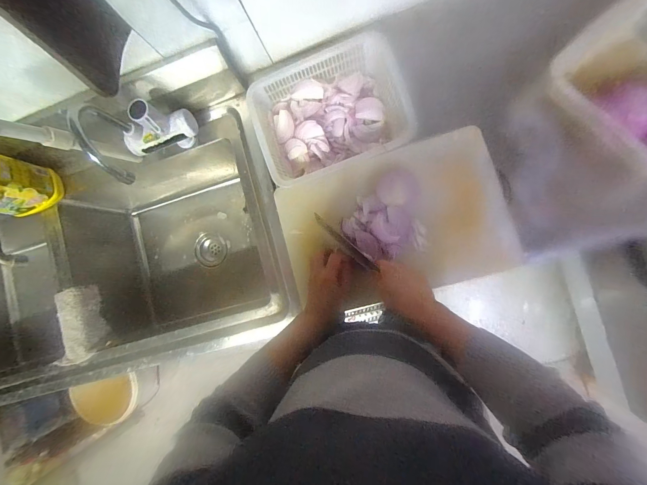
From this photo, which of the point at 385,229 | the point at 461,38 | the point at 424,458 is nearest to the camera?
the point at 424,458

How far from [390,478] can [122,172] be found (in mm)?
620

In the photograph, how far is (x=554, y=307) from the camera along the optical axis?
121.1 centimetres

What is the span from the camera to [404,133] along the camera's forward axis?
581mm

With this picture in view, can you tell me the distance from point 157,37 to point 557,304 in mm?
1553

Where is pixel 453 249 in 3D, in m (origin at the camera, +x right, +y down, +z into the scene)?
(0.276, 0.015, 0.631)

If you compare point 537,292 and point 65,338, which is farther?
point 537,292

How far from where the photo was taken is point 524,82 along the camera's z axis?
634mm

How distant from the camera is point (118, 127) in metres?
0.629

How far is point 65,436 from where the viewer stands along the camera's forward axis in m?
1.247

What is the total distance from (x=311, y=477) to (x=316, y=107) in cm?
60.9

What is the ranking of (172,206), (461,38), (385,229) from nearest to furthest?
(385,229), (461,38), (172,206)

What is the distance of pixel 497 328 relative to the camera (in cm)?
128.1

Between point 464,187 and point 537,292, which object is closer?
point 464,187

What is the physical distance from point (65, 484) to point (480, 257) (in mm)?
1708

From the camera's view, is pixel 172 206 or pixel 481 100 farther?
pixel 172 206

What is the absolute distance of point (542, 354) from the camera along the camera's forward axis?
48.34 inches

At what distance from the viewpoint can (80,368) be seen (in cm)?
70.7

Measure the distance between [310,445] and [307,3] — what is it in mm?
798

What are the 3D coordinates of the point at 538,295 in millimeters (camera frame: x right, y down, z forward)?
(889, 218, 1224)

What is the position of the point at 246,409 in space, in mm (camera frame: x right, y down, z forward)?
(-96, 209, 369)

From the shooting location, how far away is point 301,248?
2.104 feet

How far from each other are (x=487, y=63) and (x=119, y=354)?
42.27 inches
